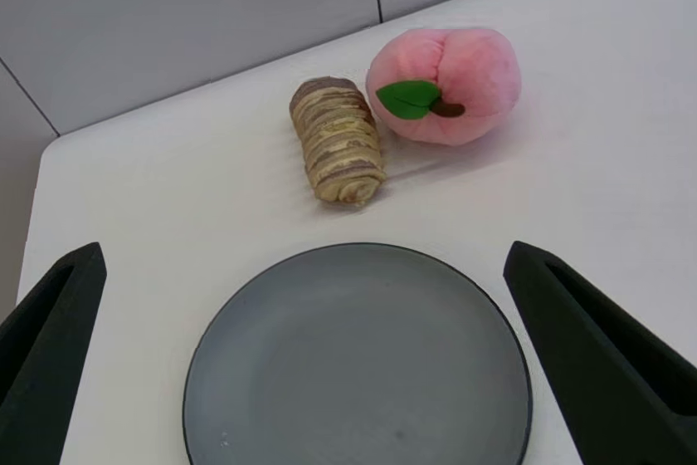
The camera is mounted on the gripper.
Q1. Before I do anything, I need to know how wide the long bread is.
A1. approx. 66 mm

Q2. Between the grey plate and the long bread, which is at greater depth?
A2. the long bread

